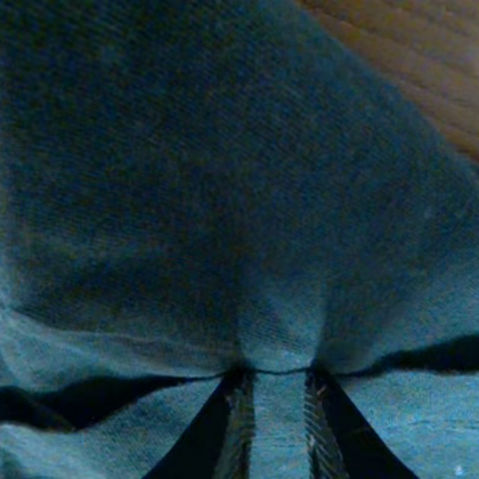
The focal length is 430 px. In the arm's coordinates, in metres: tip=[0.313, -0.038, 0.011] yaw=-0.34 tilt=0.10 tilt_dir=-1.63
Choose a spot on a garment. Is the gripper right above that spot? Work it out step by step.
Garment: at (273, 278)
Spot straight below the gripper: (273, 379)
Error right in the picture: about 0.000 m
Error up in the picture: about 0.027 m
Picture right, in the arm's axes = (cos(yaw), sin(yaw)) = (cos(-0.34), sin(-0.34)) = (0.943, -0.333)
Picture up, in the arm's axes = (-sin(yaw), cos(yaw)) = (0.333, 0.943)
Move = error right * picture right + error up * picture up = 0.000 * (0.943, -0.333) + 0.027 * (0.333, 0.943) = (0.009, 0.025) m
New position = tip + move = (0.313, -0.038) + (0.009, 0.025) = (0.322, -0.013) m
Distance to move = sqrt(0.009^2 + 0.025^2) = 0.027 m
Lined up (within 0.02 m)? 0.027 >= 0.02, so no
